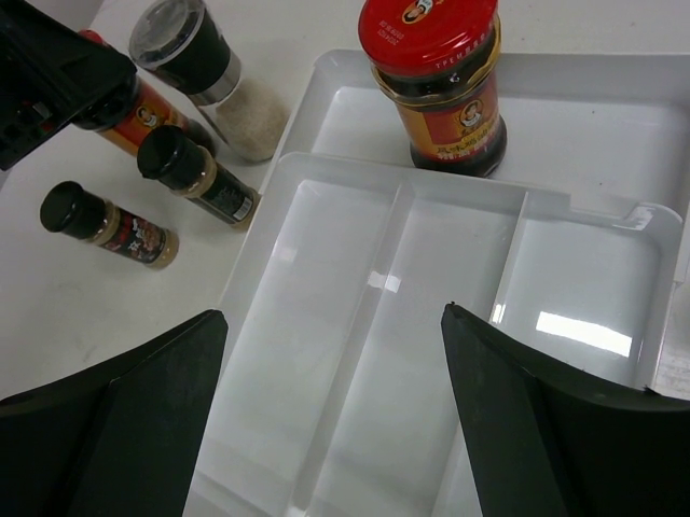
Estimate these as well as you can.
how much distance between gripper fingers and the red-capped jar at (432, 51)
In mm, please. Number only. 129
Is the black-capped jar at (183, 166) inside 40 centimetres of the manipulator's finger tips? yes
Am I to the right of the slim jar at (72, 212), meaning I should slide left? yes
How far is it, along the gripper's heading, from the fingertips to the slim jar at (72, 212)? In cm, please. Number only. 14.6
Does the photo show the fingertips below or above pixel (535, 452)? above
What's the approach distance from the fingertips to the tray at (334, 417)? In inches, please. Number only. 0.9
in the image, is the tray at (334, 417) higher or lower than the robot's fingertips lower
